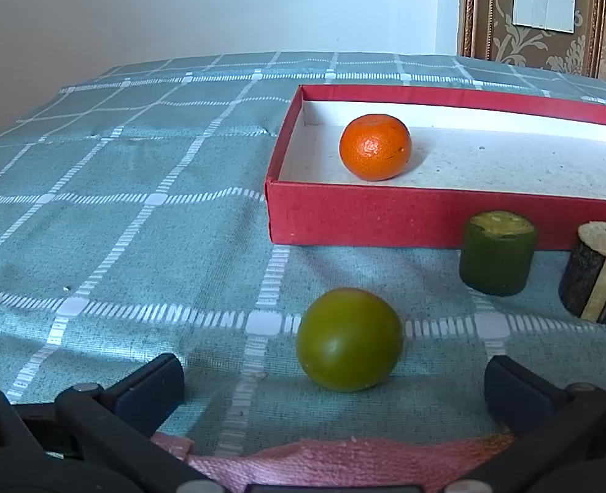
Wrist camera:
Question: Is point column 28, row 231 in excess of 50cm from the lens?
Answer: No.

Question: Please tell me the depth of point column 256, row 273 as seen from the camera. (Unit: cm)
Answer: It's roughly 21cm from the lens.

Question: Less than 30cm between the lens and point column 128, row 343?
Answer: Yes.

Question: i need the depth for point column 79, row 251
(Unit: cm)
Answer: Looks like 23cm.

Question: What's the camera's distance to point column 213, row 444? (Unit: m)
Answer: I'd say 0.13m.

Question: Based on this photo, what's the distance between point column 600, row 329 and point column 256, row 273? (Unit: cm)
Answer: Estimated: 16cm.

